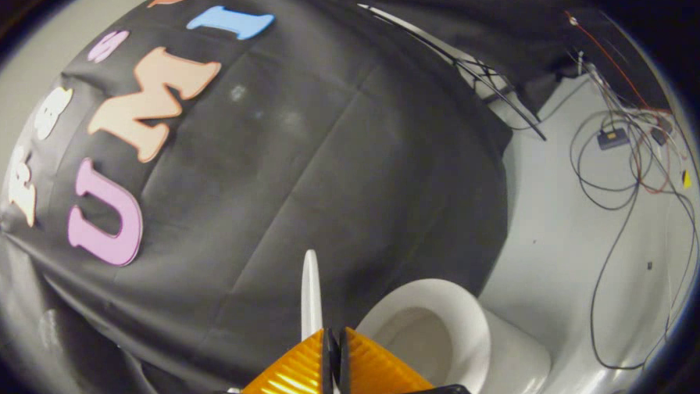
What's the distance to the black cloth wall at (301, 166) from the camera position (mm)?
540 millimetres

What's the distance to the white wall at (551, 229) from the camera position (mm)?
495 millimetres

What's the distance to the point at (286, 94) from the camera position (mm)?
545 millimetres

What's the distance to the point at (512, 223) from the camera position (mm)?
633 millimetres

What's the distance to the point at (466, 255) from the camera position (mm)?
597 millimetres

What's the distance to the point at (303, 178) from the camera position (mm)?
539 millimetres

